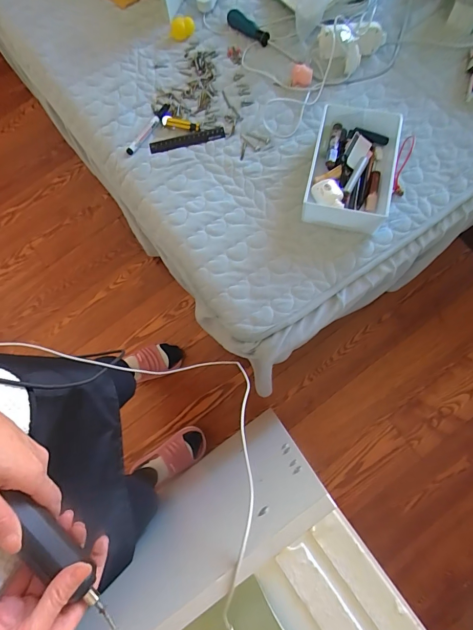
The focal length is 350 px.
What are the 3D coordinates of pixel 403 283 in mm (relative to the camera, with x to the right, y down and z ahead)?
(434, -82, 908)

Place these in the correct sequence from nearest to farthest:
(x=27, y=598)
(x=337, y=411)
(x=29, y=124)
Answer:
(x=27, y=598) → (x=337, y=411) → (x=29, y=124)

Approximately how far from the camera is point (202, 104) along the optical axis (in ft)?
2.451

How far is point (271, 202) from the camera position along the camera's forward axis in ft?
2.235

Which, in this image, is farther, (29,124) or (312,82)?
(29,124)

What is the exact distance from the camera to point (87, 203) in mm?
1151

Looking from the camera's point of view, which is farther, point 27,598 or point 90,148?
point 90,148

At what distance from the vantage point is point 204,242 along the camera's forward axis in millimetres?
668

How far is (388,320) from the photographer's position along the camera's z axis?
3.550ft

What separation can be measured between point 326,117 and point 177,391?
0.809 m

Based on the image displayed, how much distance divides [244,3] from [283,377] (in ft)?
3.110

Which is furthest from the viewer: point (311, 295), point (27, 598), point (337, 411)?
point (337, 411)

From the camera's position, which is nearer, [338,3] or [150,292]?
[338,3]

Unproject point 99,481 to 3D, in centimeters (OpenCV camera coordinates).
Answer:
(-18.6, 22.7, 47.3)

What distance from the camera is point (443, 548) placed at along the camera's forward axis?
99.5cm

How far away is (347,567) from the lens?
0.308 metres

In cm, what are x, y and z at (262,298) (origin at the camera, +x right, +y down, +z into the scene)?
(4.7, -2.9, 62.7)

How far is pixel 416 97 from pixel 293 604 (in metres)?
0.898

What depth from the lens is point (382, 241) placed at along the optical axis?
64.7 cm

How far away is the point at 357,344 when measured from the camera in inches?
42.08

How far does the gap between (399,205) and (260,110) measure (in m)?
0.348

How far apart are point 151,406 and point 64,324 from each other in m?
0.385

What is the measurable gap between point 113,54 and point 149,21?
131 millimetres
